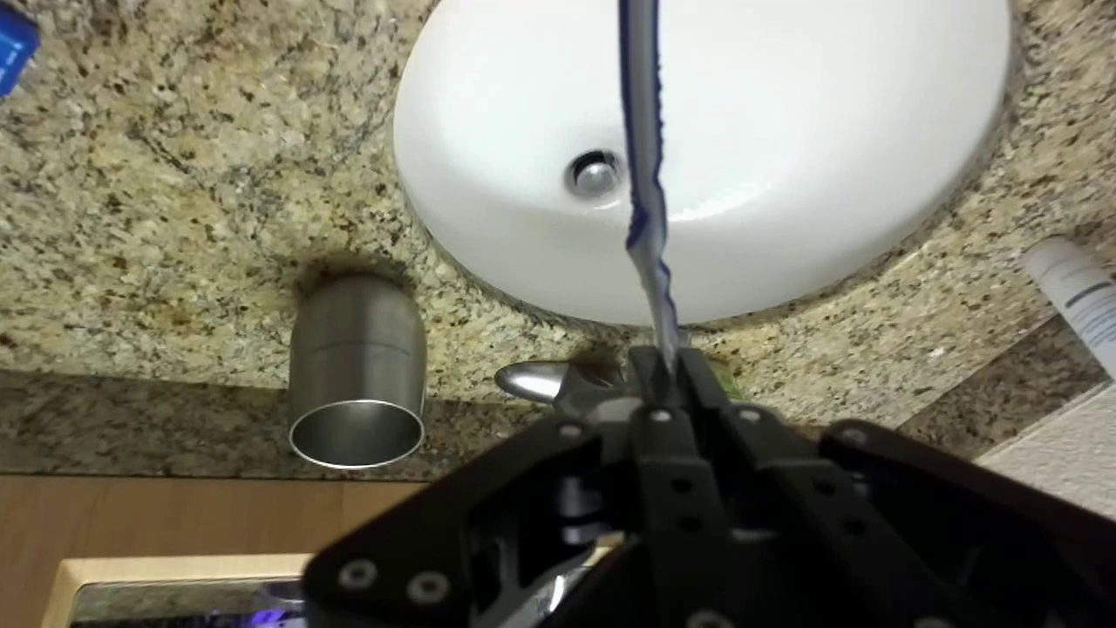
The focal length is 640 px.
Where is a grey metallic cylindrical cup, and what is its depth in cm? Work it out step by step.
Pixel: (358, 337)
Opposite edges: (357, 275), (357, 467)
Apparent span = 467 - 275 = 192 px
Physical span: about 12.7 cm
Depth = focal length * physical span / apparent span = 640 * 12.7 / 192 = 42.3 cm
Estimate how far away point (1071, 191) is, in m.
0.494
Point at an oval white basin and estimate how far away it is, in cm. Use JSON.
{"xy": [834, 97], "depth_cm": 40.8}
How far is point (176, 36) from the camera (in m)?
0.304
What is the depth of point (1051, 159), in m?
0.464
